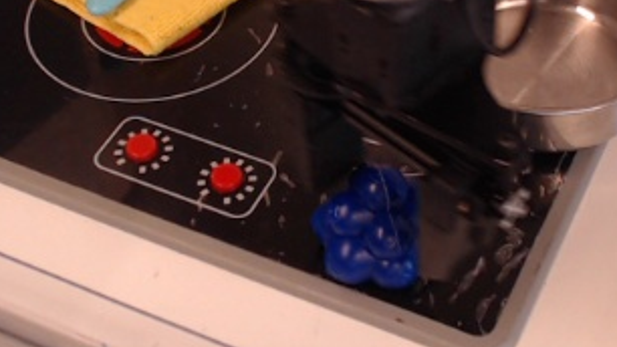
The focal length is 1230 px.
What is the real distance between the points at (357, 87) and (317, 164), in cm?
5.9
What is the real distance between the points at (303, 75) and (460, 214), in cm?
7.2
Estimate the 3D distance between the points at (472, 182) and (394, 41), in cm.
5.0
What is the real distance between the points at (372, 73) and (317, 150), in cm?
6.2
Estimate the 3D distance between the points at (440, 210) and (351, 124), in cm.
6.7
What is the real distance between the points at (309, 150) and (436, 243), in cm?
6.0
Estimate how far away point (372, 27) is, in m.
0.351
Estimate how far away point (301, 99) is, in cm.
39.9
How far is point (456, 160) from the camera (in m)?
0.365
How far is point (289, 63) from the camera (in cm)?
40.2
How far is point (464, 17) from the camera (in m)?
0.365
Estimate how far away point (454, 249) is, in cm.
38.0
